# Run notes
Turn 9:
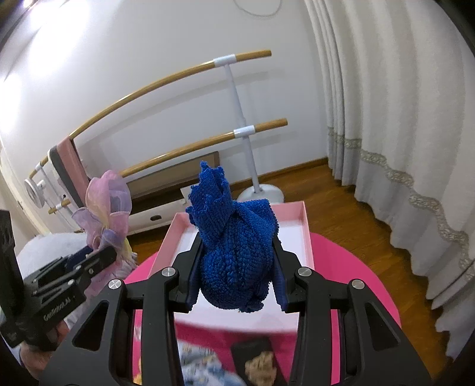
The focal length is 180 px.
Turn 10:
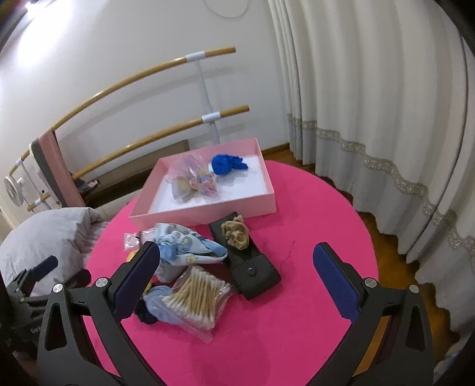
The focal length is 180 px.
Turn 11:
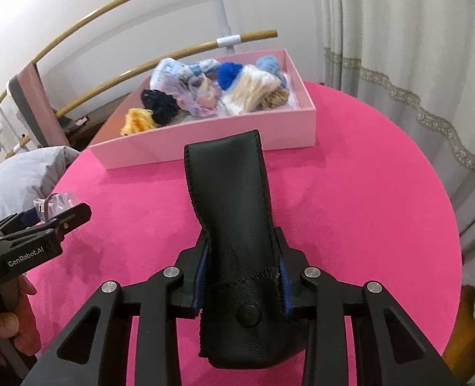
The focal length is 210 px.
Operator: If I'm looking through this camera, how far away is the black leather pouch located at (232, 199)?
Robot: 12.0 centimeters.
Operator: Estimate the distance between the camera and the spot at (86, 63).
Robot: 100.4 centimeters.
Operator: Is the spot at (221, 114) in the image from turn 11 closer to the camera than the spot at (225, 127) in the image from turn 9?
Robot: Yes.
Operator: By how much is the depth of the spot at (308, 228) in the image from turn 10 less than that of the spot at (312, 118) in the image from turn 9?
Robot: 110.5 centimeters.
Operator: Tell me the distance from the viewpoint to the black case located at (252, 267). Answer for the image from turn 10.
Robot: 22.0 centimeters.
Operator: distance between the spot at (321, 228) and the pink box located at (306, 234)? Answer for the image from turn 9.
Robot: 95.1 centimeters.
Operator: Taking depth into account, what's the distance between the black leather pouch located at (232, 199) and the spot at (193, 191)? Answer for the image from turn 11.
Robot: 2.4 centimeters.
